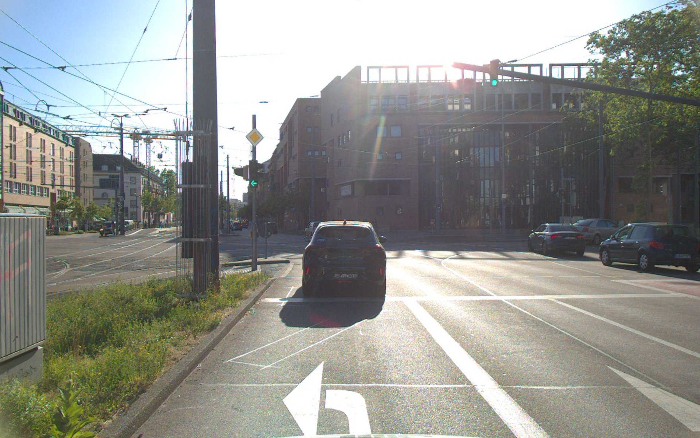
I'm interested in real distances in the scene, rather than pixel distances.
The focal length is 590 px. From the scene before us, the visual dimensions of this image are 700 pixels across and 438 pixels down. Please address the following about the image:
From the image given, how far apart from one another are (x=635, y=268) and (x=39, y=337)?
1852 centimetres

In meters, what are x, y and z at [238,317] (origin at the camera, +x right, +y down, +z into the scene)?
(-1.71, 1.43, 8.61)

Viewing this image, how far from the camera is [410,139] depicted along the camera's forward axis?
245 ft

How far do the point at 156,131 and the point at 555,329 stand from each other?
77.3 feet

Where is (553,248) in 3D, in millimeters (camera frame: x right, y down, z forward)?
(8855, 1409, 26316)

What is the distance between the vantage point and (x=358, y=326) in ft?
27.8

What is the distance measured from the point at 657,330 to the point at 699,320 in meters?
1.30

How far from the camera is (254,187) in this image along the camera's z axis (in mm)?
17894

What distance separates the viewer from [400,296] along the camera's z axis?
11.6 metres

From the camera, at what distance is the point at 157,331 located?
6.52 m

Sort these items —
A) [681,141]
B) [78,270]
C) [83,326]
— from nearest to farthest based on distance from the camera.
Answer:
[83,326]
[78,270]
[681,141]

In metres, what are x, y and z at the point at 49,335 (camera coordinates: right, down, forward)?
(-2.68, 1.00, 5.15)

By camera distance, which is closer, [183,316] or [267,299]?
[183,316]

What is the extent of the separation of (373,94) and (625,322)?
67912 millimetres

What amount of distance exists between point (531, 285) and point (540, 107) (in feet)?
214

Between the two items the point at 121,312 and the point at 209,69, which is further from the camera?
the point at 209,69

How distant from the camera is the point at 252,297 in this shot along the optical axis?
10.7m

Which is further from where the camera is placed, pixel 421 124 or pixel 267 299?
pixel 421 124

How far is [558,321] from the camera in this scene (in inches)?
359

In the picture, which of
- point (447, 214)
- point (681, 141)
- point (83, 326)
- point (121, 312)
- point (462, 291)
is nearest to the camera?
point (83, 326)

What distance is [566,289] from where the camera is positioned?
1313 cm

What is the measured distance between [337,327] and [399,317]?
1384 mm

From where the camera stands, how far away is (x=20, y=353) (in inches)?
184
